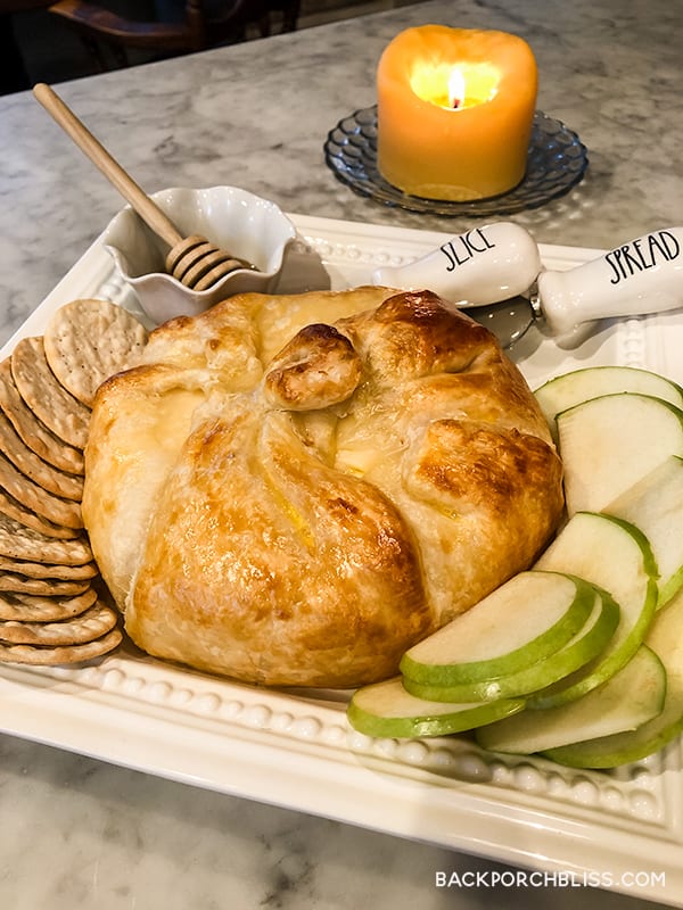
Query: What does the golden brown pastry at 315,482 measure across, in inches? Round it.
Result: About 7in.
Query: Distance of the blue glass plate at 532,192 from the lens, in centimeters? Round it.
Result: Estimated at 65cm.
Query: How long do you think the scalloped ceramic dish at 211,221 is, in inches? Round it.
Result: I'd put the scalloped ceramic dish at 211,221 at 3in.
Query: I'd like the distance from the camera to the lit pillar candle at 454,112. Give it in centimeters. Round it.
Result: The depth is 60cm.
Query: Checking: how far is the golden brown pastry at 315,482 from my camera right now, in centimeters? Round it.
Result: Depth: 42cm.
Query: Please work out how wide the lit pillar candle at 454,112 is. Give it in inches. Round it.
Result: It measures about 3in.
